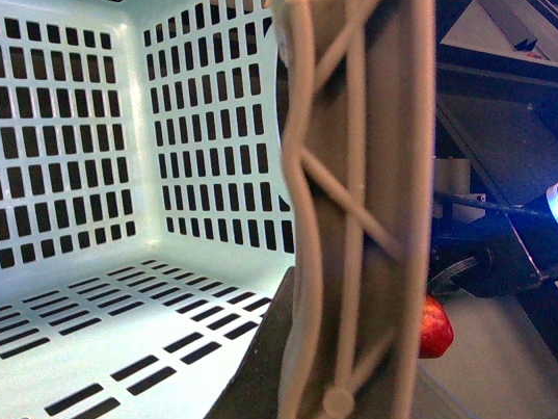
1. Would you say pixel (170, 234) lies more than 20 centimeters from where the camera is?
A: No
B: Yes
B
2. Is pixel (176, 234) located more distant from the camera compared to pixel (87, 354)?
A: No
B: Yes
B
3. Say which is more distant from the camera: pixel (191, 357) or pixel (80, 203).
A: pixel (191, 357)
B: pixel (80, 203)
B
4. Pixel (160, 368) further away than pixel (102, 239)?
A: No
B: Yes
A
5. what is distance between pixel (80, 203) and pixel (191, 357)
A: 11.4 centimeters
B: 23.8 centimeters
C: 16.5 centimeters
C
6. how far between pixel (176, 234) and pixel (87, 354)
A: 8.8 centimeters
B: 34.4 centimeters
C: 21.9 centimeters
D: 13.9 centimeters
D
